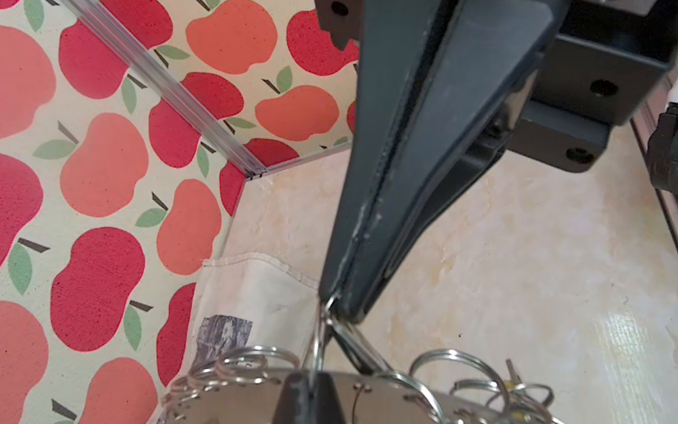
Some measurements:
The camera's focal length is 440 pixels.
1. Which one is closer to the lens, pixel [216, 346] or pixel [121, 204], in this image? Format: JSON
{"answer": "pixel [216, 346]"}
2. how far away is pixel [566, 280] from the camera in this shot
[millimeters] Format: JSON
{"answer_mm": 523}
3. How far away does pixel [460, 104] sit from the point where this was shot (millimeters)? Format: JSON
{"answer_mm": 98}
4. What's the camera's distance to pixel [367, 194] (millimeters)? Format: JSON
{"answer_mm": 102}
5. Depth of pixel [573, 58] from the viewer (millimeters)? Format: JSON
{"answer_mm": 118}
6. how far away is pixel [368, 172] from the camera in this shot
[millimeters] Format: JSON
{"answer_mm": 102}
